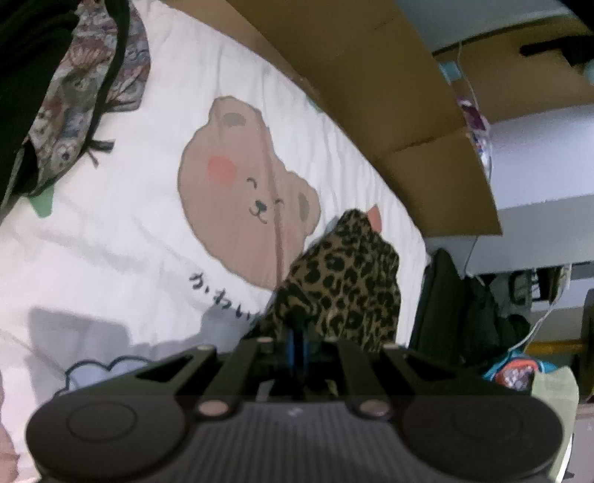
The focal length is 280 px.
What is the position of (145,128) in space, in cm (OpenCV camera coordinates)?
(-13.0, -11.5, 19.9)

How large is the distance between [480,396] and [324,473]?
4.6 centimetres

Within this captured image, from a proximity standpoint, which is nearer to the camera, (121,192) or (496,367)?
(121,192)

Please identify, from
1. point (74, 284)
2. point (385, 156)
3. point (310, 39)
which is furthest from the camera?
point (385, 156)

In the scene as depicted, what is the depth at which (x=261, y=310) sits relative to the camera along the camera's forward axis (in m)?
0.27

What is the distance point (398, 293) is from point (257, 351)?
1.158 feet

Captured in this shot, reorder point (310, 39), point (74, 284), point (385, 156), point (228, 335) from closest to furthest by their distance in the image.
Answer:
point (74, 284) < point (228, 335) < point (310, 39) < point (385, 156)

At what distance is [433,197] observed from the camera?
0.46 m

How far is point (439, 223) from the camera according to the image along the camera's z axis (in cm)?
49.0

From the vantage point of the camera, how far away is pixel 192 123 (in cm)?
23.1

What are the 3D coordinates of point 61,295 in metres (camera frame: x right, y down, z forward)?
(-0.167, 0.026, 0.145)

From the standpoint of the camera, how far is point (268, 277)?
0.28 m

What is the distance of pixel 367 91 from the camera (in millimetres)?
379

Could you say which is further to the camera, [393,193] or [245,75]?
[393,193]

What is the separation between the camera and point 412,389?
0.06 m

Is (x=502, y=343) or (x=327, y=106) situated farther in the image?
(x=502, y=343)

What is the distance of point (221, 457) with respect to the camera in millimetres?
42

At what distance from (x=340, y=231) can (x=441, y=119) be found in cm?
25.8

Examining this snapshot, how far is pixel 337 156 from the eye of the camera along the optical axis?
38.0 centimetres

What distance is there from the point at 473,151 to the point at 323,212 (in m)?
0.28

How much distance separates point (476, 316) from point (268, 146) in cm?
64.4

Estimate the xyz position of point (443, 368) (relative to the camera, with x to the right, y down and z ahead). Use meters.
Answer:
(0.047, 0.035, 0.073)

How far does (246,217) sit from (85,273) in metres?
0.16
